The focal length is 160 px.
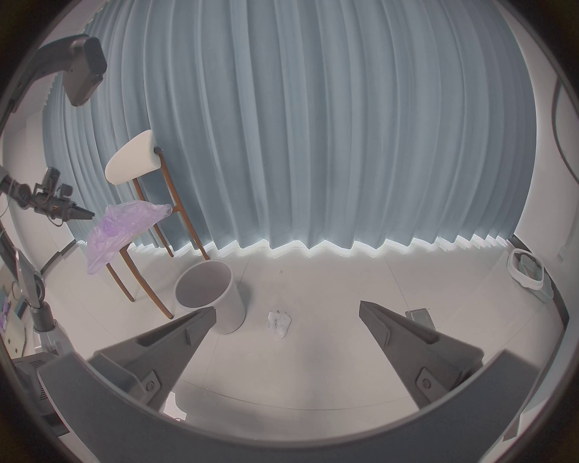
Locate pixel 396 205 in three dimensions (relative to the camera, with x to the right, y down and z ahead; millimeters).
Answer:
(589, -148, 751)

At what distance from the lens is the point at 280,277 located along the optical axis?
82.1cm

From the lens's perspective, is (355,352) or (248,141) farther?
(248,141)

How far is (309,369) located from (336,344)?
138 mm

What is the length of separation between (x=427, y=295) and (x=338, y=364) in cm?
55.9

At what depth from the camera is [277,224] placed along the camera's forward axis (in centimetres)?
91.2

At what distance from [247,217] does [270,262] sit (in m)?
0.307

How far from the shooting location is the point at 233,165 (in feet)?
2.464

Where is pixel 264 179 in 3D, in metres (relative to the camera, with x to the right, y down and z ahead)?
(-0.120, -0.259, 0.731)

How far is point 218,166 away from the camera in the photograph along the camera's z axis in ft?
2.366

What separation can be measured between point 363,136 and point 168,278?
1.344 metres

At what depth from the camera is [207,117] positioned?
1.889 feet

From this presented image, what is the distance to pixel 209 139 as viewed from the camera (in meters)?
0.649

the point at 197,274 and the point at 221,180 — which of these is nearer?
the point at 197,274

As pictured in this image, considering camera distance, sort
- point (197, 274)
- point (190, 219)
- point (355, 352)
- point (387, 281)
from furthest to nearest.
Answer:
point (190, 219) → point (387, 281) → point (197, 274) → point (355, 352)

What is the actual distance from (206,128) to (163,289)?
0.931m

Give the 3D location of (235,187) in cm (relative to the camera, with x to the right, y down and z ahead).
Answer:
(-29.5, -24.9, 81.2)

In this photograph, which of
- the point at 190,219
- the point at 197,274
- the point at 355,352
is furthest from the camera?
the point at 190,219

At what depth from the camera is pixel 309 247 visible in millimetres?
976

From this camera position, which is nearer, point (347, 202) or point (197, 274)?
point (197, 274)

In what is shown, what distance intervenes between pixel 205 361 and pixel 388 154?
1.178 metres

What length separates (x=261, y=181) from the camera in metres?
0.751

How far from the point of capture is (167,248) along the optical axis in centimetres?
94.7
